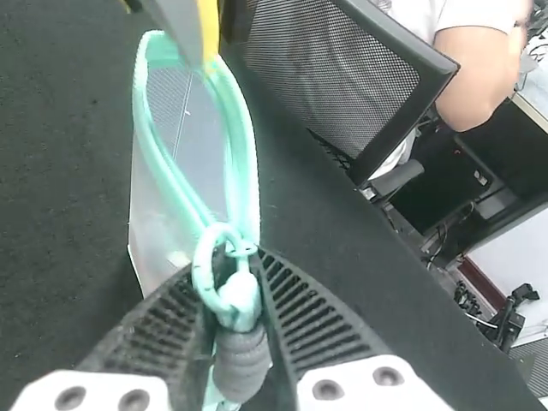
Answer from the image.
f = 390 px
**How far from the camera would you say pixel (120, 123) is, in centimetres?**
I'd estimate 41.1cm.

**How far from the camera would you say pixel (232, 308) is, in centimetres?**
I'd estimate 10.6cm.

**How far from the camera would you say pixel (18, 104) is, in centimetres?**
I'd estimate 36.7cm.

